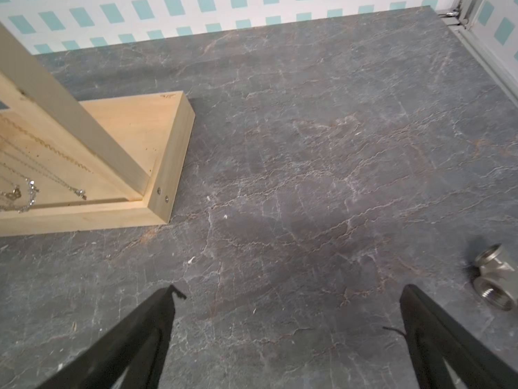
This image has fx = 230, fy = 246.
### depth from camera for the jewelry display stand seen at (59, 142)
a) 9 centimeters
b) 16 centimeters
b

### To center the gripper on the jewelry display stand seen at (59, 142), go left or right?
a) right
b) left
b

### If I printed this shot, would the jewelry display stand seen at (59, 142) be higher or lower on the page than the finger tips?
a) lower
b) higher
b

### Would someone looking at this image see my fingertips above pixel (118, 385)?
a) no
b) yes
b

